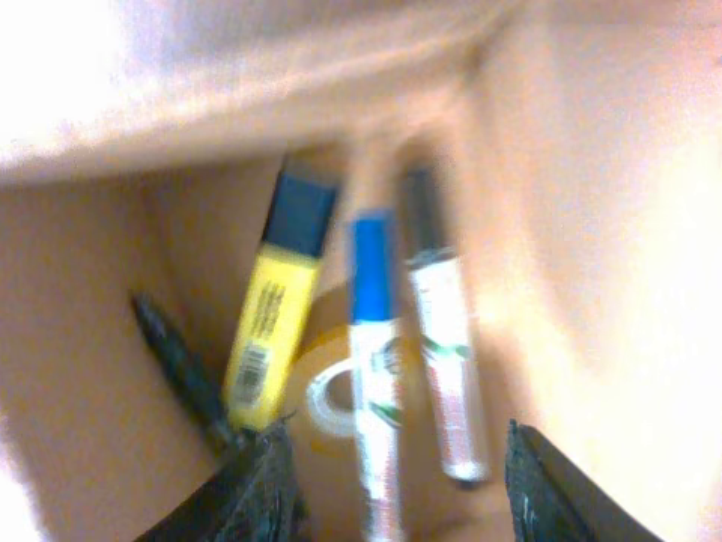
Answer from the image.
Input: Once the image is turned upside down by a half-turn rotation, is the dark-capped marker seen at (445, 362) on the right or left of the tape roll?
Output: left
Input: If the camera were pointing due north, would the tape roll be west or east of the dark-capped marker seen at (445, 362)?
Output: west
